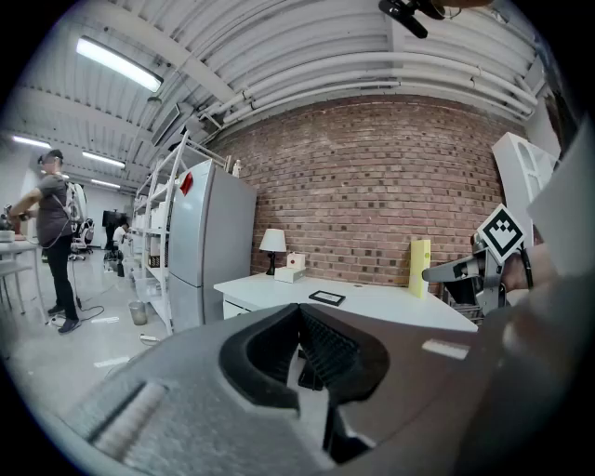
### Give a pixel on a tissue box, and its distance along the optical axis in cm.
(292, 271), 92 centimetres

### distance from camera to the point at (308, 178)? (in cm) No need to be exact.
around 115 centimetres

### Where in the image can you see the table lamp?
(272, 243)

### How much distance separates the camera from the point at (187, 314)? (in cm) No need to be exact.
around 80 centimetres

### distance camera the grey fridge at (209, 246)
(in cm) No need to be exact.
around 84 centimetres

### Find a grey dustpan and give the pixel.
I don't see the grey dustpan anywhere in the frame.

